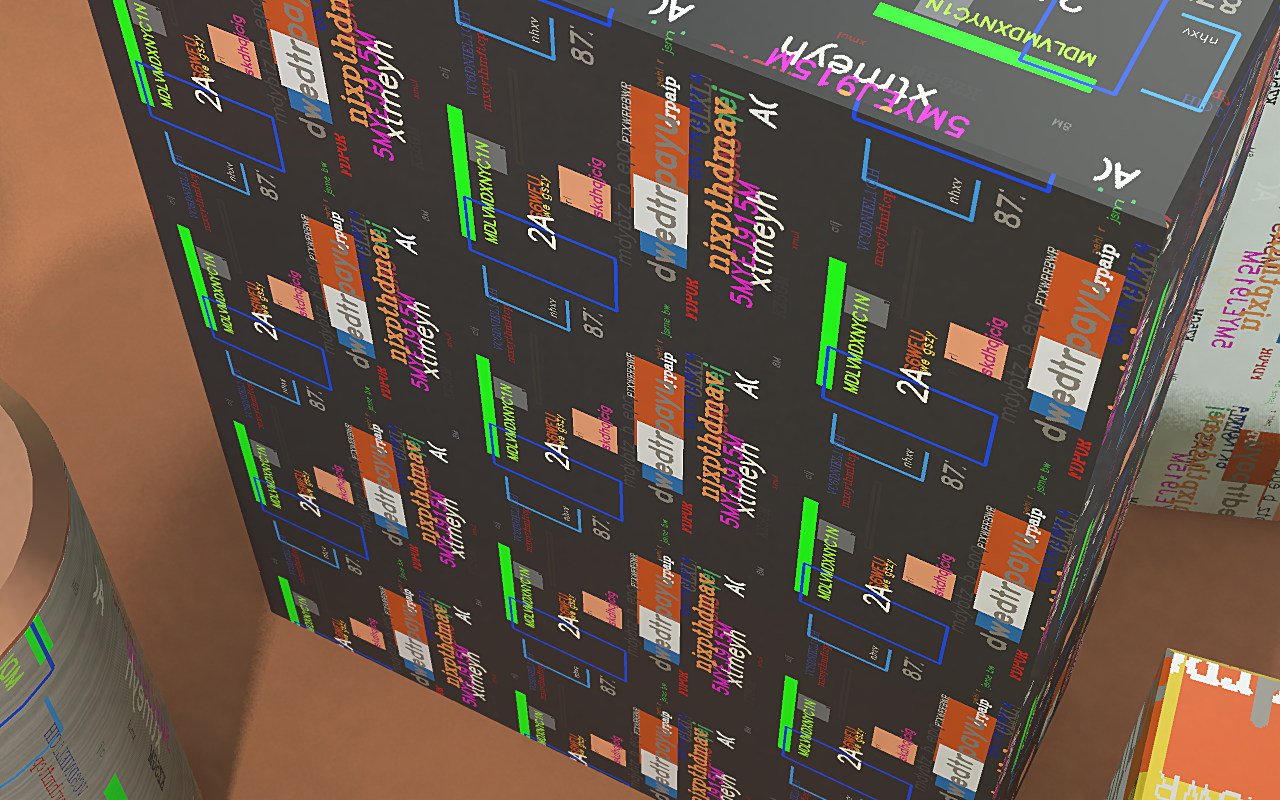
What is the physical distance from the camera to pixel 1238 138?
0.848 ft

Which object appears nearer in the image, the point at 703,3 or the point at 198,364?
the point at 703,3

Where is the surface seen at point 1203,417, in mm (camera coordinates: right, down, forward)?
(108, 3, 408)

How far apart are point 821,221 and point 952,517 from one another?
0.173 ft

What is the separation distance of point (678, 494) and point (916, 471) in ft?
0.15

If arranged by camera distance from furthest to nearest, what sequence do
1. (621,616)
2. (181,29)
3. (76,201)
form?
(76,201)
(621,616)
(181,29)

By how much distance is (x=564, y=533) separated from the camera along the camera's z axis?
0.34 m

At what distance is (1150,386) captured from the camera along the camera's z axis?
0.951 feet

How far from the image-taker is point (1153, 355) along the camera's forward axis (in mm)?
272

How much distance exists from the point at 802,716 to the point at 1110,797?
0.277 ft

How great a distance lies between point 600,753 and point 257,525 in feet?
0.25

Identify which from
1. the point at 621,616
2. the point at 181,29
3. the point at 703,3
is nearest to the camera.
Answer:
the point at 703,3

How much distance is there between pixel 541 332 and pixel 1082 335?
8.4cm

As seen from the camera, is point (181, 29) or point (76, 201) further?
point (76, 201)

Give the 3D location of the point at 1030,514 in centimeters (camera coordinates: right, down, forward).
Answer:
(4.9, 1.4, 26.9)

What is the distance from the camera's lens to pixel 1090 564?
0.33 metres

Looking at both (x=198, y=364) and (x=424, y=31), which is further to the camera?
(x=198, y=364)

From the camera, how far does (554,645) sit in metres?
0.37

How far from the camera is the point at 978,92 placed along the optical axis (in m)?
0.23

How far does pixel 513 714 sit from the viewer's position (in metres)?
0.40

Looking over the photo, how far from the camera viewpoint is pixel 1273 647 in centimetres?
41.7

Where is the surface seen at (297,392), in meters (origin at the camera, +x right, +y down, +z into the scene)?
(-0.055, -0.001, 0.343)
